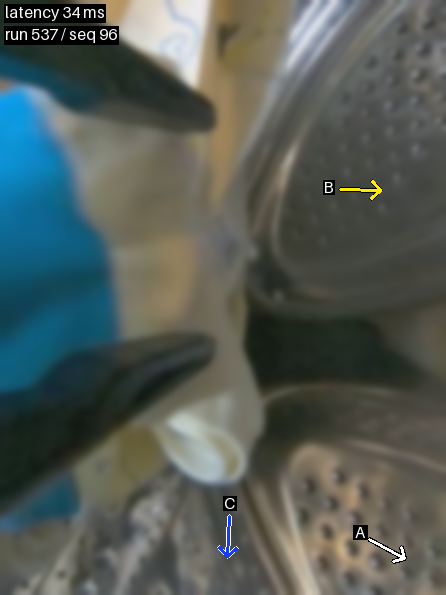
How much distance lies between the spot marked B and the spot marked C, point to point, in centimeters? They're about 23.0 centimeters apart.
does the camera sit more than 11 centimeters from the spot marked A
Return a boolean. True
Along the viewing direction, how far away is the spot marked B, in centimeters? The depth is 30.6 centimeters.
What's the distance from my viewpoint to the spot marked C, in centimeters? 32.4 centimeters.
